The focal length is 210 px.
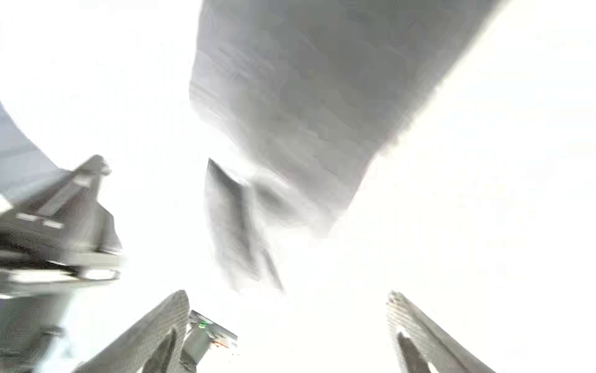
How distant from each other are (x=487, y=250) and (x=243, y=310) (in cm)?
37.6

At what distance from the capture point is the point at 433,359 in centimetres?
6.9

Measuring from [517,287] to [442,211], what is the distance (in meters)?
0.083

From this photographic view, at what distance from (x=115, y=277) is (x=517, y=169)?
33.0 cm

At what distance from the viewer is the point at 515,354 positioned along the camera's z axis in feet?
0.634

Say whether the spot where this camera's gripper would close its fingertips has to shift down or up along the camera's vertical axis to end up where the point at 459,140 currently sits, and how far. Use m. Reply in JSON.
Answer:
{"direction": "up", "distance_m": 0.080}

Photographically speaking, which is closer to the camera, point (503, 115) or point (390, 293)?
point (503, 115)

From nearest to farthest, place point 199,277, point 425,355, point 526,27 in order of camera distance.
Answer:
point 425,355, point 526,27, point 199,277

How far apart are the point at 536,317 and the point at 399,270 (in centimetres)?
10.3

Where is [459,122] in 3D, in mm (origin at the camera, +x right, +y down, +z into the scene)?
(116, -39, 144)

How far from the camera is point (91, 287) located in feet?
0.556

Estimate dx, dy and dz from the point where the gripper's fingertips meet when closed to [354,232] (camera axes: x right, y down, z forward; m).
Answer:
(0.065, -0.004, 0.122)

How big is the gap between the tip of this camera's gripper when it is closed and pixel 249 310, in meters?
0.343

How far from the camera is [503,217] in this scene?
155mm

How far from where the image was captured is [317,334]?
323 mm

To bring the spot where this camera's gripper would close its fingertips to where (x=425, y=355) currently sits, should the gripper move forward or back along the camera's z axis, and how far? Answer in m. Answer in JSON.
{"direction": "back", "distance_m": 0.022}

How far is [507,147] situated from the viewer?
138 millimetres

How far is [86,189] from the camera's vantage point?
0.184 m

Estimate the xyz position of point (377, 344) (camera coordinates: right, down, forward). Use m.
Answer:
(0.112, 0.194, 0.270)

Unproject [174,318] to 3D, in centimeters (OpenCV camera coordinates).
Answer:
(-4.6, 4.9, 8.2)

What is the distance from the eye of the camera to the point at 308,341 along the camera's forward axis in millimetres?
342

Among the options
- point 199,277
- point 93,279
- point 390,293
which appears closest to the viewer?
point 93,279

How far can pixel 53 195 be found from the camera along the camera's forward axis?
0.543 feet

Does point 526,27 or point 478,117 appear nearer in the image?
point 526,27

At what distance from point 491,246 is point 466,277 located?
0.121 feet

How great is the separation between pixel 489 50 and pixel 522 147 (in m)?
0.062

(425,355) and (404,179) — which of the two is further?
(404,179)
